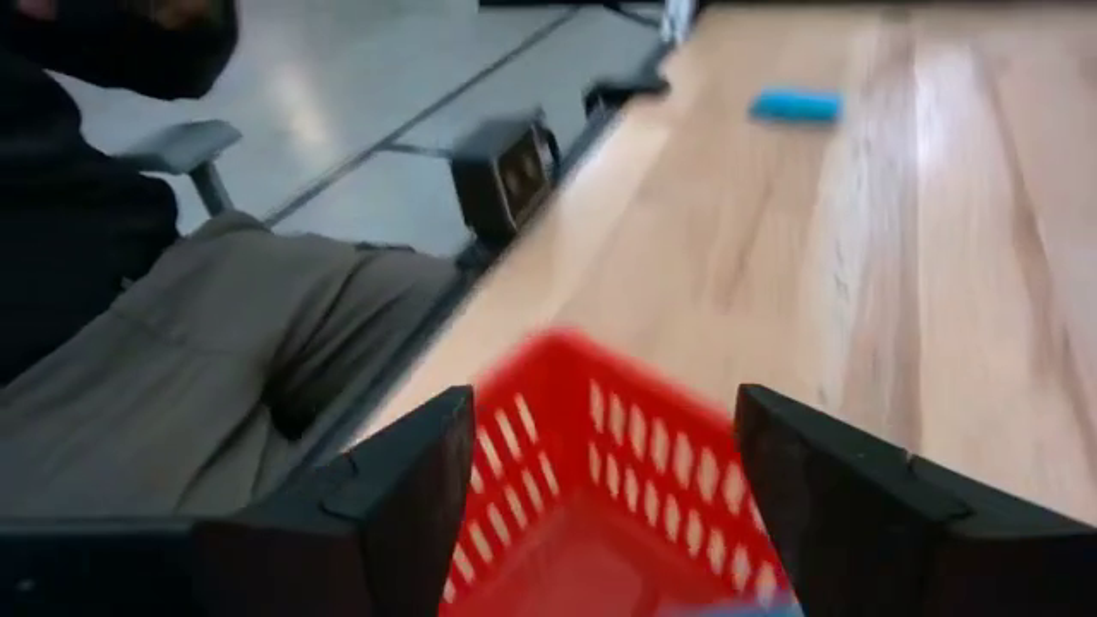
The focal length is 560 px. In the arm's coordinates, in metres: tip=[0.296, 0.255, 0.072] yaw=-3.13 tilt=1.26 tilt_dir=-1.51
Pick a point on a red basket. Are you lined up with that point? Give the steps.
Red basket: at (614, 530)
Going straight down, the gripper lands at: (631, 580)
Error right in the picture ≈ -0.004 m
Error up in the picture ≈ 0.014 m
Picture right, in the arm's axes = (cos(yaw), sin(yaw)) = (cos(-3.13), sin(-3.13)) = (-1.000, -0.012)
Picture up, in the arm's axes = (-sin(yaw), cos(yaw)) = (0.012, -1.000)
Move = error right × picture right + error up × picture up = -0.004 × (-1.000, -0.012) + 0.014 × (0.012, -1.000) = (0.004, -0.014) m
Target = tip + move = (0.296, 0.255) + (0.004, -0.014) = (0.300, 0.241) m
Distance to move = √(0.004² + (-0.014)²) = 0.015 m
Lined up (within 0.02 m)? 0.015 < 0.02, so yes
